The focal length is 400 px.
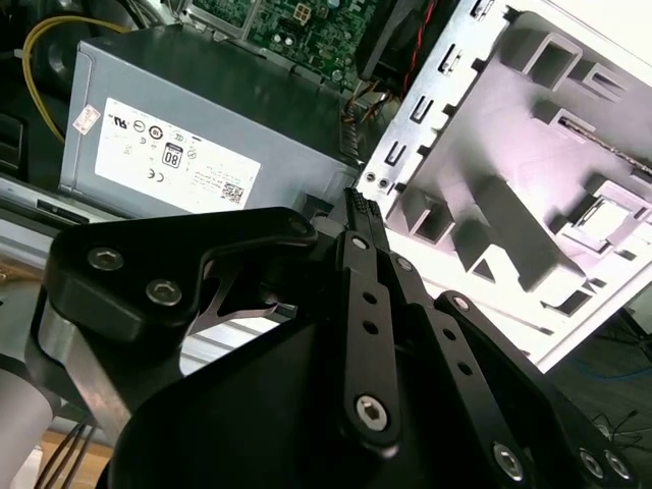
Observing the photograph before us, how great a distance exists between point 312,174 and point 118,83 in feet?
0.326

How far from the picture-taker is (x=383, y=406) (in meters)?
0.066

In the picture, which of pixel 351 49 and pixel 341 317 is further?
pixel 351 49

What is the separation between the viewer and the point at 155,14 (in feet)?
0.994

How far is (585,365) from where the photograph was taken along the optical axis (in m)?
1.679

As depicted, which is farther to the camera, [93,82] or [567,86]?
[567,86]

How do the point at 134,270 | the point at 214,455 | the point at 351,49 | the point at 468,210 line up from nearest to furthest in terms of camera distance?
the point at 214,455, the point at 134,270, the point at 351,49, the point at 468,210

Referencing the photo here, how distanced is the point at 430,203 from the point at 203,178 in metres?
0.228

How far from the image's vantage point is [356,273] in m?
0.101

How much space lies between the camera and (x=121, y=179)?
0.689ft

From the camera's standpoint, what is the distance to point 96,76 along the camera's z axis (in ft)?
0.602

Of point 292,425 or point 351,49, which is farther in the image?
point 351,49

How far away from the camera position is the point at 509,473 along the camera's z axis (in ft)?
0.203

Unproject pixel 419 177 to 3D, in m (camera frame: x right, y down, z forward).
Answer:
(0.086, -0.059, 0.368)

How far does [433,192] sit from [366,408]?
33.2 cm

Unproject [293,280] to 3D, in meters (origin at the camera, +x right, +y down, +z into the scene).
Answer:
(-0.009, 0.011, 0.113)

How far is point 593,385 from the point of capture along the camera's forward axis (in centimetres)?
175.1

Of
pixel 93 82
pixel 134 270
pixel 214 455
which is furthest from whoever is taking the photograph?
pixel 93 82

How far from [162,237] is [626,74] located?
1.184 ft

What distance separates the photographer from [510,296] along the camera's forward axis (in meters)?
0.444

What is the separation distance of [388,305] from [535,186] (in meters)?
0.331

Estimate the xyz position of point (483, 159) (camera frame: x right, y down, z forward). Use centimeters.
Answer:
(14.0, -7.3, 35.6)

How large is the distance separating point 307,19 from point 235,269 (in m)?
0.250
